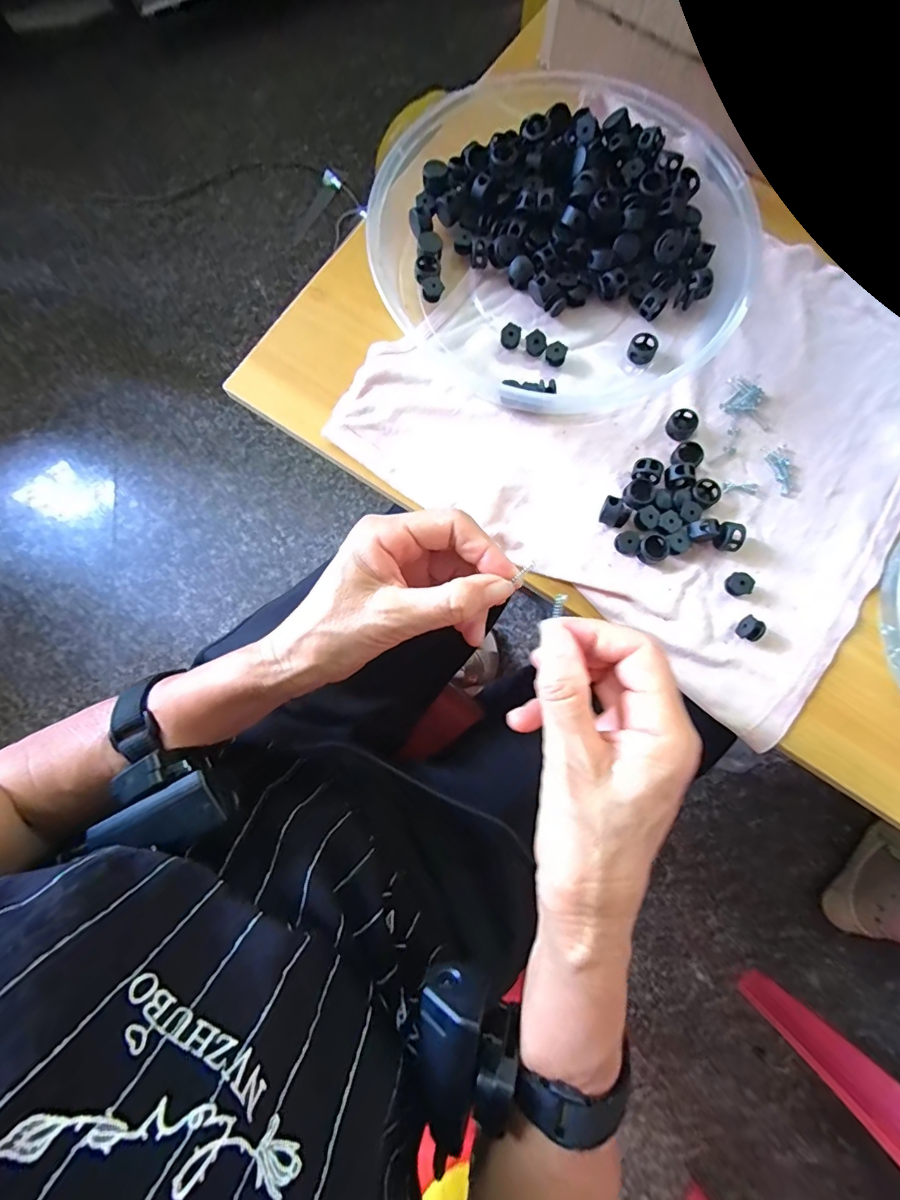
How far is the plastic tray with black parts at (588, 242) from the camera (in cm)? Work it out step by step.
Edges: (366, 242), (763, 242)
True span ≈ 25.9 cm
Apparent span = 763 − 366 = 397 px
Focal length ≈ 470 px
Depth = focal length × true span / apparent span = 470 × 25.9 / 397 = 30.7 cm
